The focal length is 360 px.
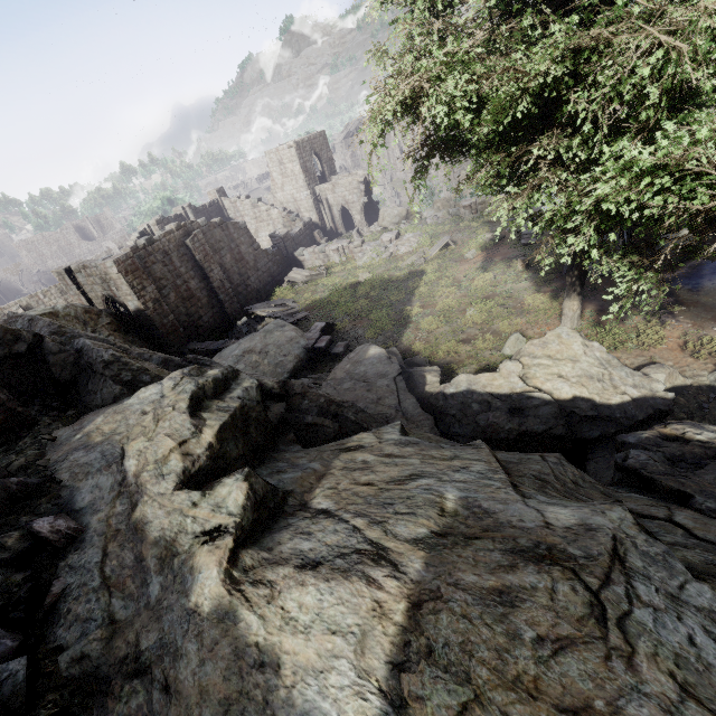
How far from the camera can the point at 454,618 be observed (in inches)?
88.6

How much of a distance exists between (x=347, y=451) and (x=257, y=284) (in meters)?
26.0

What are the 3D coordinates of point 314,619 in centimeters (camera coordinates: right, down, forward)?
(-29, 178, 245)

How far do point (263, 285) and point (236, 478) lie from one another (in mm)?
27204

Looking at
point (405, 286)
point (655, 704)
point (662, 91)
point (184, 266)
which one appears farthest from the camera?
point (184, 266)

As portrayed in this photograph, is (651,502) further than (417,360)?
No

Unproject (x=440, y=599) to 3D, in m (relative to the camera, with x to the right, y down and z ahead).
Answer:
(0.54, 1.59, 2.36)

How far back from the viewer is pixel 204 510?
11.8ft

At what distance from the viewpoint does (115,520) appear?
3867 mm

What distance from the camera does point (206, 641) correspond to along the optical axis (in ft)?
8.50

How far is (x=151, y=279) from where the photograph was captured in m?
20.8

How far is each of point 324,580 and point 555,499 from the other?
7.02 feet

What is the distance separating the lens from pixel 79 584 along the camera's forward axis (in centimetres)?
328

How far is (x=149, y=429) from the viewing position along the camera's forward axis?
5.05 m

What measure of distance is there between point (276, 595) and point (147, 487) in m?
2.33

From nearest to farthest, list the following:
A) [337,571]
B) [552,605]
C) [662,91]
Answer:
[552,605], [337,571], [662,91]

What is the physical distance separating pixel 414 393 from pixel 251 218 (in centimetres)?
3269

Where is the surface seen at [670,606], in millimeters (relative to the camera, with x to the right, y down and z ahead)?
(1935, 1540, 2215)

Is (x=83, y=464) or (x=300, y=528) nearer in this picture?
(x=300, y=528)

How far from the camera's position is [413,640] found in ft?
7.25

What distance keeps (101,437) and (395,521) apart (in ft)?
15.2

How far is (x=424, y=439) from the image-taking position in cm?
568
